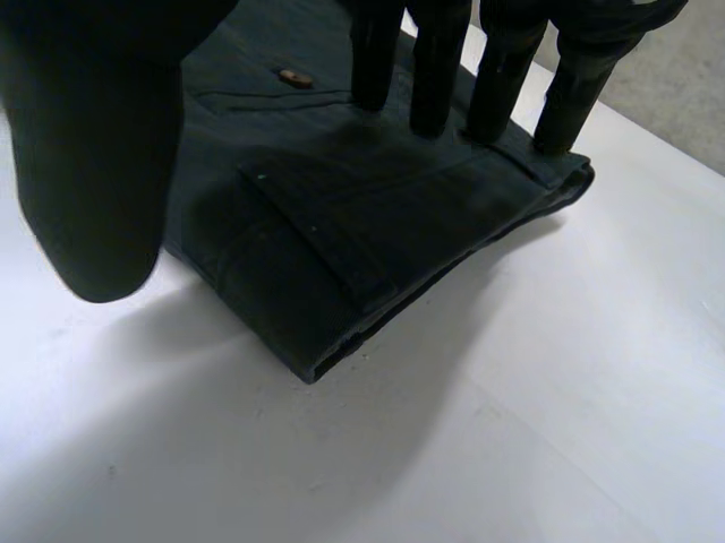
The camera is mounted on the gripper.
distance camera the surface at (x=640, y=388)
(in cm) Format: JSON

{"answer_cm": 19.4}

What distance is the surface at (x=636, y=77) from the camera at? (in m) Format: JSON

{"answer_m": 0.540}

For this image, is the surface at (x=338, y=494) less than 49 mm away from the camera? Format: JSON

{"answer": false}

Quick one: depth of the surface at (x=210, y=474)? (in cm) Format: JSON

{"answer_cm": 11.3}

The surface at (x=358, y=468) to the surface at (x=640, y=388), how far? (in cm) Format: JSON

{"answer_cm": 14.0}

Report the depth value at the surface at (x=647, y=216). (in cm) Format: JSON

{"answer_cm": 33.5}

